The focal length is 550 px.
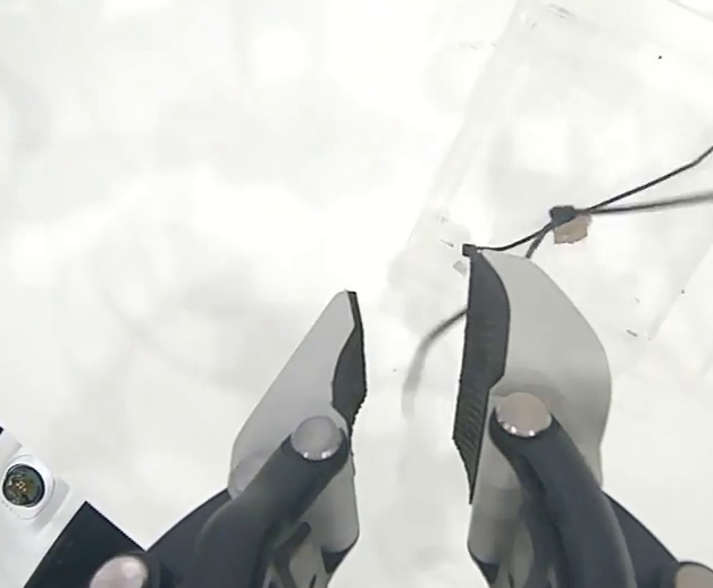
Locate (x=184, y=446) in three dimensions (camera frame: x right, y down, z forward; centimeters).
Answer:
(-7.6, 6.8, 25.5)

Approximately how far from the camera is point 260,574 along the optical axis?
0.07 meters

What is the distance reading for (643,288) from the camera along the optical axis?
185mm

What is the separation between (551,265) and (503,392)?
0.12 metres

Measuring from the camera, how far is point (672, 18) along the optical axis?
161mm

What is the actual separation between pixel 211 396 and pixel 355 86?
141 millimetres

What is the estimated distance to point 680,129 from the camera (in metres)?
0.17

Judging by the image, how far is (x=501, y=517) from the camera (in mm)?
81

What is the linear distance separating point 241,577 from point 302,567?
14 millimetres

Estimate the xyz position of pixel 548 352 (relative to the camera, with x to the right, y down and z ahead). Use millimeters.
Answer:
(33, 11, 94)

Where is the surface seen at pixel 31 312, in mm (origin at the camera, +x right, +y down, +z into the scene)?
(-145, 9, 259)

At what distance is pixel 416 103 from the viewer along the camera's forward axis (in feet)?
0.62

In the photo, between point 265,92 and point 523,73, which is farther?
point 265,92

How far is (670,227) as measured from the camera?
0.18 metres

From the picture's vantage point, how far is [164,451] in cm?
25.8

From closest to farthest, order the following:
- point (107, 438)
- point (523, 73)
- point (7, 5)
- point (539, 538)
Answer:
point (539, 538)
point (523, 73)
point (7, 5)
point (107, 438)

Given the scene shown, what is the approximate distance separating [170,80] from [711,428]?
24.4cm

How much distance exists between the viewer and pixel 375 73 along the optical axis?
0.629 feet

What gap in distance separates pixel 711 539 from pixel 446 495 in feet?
0.35

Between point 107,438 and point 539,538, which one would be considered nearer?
point 539,538

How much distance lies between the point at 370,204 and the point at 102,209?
0.371 ft

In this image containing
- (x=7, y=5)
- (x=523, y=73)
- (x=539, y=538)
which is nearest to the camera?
(x=539, y=538)

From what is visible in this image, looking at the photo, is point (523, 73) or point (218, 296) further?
point (218, 296)
